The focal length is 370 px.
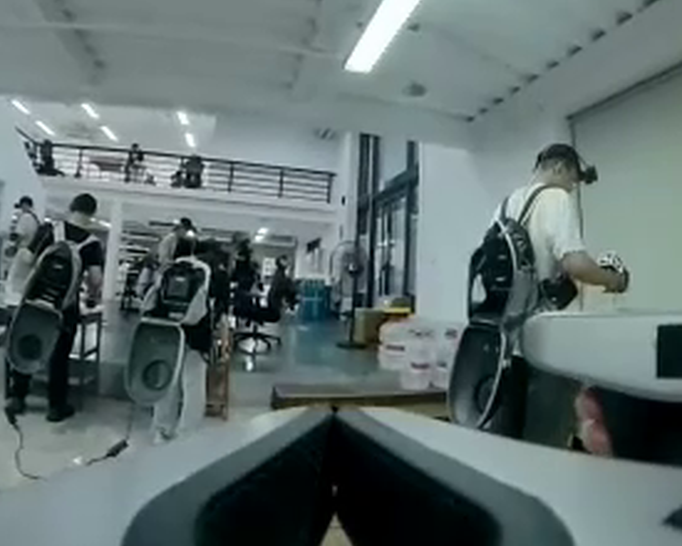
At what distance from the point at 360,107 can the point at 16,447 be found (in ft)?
12.058

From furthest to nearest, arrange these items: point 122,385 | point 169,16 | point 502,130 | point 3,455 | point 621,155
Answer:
1. point 502,130
2. point 122,385
3. point 621,155
4. point 169,16
5. point 3,455

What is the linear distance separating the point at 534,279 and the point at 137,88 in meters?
3.312

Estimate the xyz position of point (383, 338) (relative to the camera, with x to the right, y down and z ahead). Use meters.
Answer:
(0.438, 0.687, 3.883)

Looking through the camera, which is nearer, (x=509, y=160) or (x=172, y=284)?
(x=172, y=284)

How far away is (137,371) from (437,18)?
9.218 ft

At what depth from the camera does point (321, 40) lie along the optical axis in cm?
234.6

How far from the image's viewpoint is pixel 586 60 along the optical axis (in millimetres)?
2192

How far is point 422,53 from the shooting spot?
247.3 centimetres

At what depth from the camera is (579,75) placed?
2.288m

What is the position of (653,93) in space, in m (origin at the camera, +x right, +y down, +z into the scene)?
(2.191, -1.169, 1.986)

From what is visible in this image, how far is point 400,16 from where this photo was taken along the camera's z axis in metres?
1.655

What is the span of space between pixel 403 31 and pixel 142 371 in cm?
269.1

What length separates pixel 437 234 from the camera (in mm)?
4354

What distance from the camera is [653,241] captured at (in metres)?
2.180

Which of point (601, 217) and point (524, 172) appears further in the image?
point (524, 172)

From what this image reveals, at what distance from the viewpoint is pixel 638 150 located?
218.4 cm

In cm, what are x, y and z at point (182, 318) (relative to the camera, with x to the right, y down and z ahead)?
(-86.0, 26.4, 194.1)

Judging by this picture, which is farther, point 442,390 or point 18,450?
point 442,390

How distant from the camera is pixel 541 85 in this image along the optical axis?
2648mm

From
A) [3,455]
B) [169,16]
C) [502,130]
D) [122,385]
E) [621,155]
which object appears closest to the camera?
[3,455]

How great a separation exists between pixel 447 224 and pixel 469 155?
0.832 m

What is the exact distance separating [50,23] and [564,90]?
3712 mm
